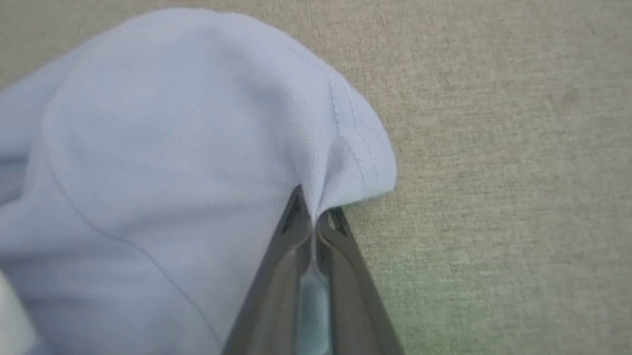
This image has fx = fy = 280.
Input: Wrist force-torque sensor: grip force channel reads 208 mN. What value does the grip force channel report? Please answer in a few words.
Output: It reports 208 mN.
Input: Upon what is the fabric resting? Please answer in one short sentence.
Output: The fabric is resting on a greyish-beige, woven-looking surface.
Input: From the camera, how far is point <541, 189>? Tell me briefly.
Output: It's 101 mm away.
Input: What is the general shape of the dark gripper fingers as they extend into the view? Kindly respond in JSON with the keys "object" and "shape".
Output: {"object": "dark gripper fingers", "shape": "long and tapered, narrowing towards the tips"}
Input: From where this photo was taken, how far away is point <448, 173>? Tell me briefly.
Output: Somewhere near 105 mm.
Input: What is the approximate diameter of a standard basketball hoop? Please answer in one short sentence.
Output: A standard basketball hoop has an inner diameter of about 45 centimetres, or 18 inches.
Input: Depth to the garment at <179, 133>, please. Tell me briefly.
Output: Its depth is about 118 mm.
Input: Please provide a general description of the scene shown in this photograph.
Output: A pale blue piece of fabric with visible stitched seams lies across the left and centre of the view. Two dark gripper fingers reach in from the bottom edge and meet at a fold of the fabric. The background is a plain greyish-beige surface with a woven texture.
